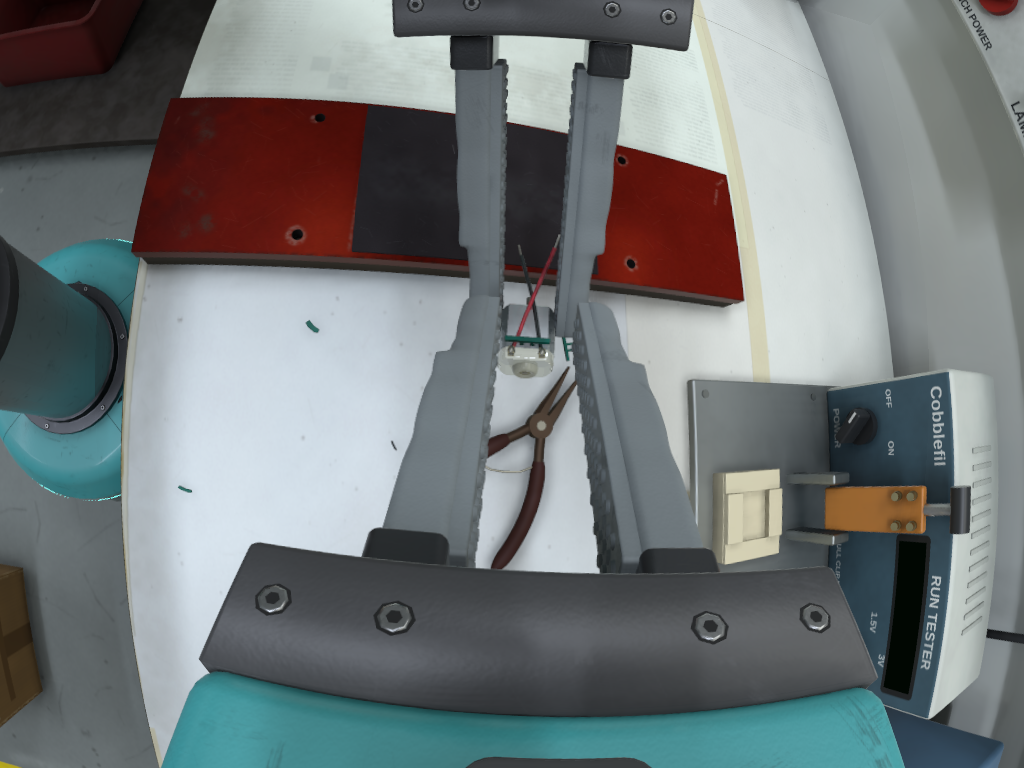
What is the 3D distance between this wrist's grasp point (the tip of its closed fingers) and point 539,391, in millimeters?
145

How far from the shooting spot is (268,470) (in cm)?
25.6

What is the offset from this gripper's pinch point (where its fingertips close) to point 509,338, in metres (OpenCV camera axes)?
(-0.009, 0.003, 0.023)

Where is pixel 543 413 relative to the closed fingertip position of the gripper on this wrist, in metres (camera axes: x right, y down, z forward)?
(0.010, 0.036, 0.133)

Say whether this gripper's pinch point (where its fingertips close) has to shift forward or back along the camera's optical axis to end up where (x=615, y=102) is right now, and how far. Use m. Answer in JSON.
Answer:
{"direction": "back", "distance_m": 0.027}

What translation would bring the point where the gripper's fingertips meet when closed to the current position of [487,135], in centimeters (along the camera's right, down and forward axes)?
(-1.5, -5.7, -1.7)

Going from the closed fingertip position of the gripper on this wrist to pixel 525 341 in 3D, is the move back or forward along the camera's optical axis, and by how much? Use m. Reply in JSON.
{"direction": "forward", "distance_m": 0.024}

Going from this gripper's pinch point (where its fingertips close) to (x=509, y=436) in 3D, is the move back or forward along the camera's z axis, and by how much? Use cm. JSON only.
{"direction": "forward", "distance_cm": 12.6}

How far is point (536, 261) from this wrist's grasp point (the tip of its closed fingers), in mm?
134

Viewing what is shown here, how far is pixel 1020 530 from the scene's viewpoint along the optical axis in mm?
307

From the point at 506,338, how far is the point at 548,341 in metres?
0.015

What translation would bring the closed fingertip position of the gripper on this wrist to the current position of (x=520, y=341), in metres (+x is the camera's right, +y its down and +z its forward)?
(-0.005, 0.004, 0.024)

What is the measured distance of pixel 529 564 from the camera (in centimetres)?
29.4

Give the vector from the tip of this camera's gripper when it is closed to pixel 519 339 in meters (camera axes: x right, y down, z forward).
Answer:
(-0.005, 0.003, 0.023)

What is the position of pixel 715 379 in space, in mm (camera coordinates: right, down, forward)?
(142, -3, 352)

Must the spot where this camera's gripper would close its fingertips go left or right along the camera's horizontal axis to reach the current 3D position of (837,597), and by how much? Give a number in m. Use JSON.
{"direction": "right", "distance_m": 0.036}

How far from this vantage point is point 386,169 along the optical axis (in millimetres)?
271

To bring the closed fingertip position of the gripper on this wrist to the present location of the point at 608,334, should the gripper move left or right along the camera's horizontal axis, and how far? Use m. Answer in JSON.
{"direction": "right", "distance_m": 0.018}
